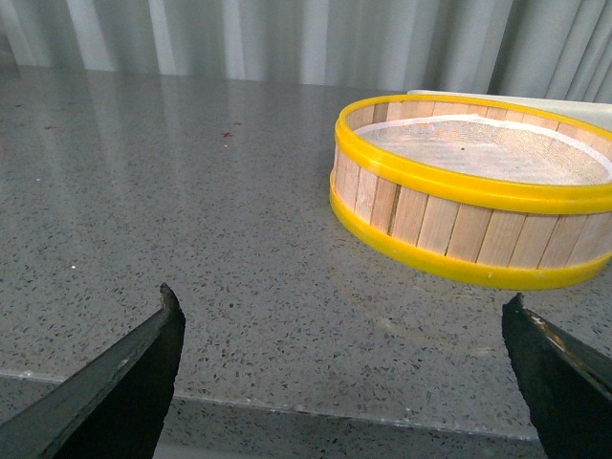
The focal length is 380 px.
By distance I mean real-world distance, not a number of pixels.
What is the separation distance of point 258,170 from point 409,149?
0.476 ft

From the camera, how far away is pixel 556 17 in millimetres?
638

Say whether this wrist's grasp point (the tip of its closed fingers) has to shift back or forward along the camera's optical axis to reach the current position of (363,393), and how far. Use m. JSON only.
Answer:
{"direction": "forward", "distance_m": 0.064}

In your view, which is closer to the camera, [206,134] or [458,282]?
[458,282]

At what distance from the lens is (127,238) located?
259mm

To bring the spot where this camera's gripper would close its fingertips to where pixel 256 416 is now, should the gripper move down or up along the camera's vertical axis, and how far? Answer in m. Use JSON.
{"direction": "down", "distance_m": 0.055}

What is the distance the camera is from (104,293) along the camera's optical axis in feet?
0.69

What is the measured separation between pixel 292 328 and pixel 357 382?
0.04 meters

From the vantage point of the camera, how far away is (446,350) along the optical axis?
0.19 meters

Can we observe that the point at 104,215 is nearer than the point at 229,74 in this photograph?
Yes

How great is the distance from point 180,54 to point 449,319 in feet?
2.44

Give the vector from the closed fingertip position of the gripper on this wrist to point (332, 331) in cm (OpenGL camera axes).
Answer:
(0.5, -2.8, -9.3)

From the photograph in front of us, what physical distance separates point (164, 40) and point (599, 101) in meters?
0.83

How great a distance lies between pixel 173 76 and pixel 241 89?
17.4 centimetres

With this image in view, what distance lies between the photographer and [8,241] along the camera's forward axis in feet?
0.82

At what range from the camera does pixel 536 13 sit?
0.65 meters

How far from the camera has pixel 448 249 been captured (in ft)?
0.75

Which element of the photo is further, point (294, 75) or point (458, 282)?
point (294, 75)

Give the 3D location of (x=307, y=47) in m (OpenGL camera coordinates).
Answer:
(0.004, 0.356, -0.719)

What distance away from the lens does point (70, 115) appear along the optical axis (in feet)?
1.67

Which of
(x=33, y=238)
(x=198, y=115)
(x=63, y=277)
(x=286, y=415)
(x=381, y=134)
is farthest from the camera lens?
(x=198, y=115)

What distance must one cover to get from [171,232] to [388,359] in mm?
170

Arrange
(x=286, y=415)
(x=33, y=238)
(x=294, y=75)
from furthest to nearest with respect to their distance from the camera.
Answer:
1. (x=294, y=75)
2. (x=33, y=238)
3. (x=286, y=415)

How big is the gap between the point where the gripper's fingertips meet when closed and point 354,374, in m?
0.08

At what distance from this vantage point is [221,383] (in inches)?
6.57

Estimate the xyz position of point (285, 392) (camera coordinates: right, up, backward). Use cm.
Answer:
(-0.9, -6.8, -16.4)

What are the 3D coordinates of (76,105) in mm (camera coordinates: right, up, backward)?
(-335, 190, -554)
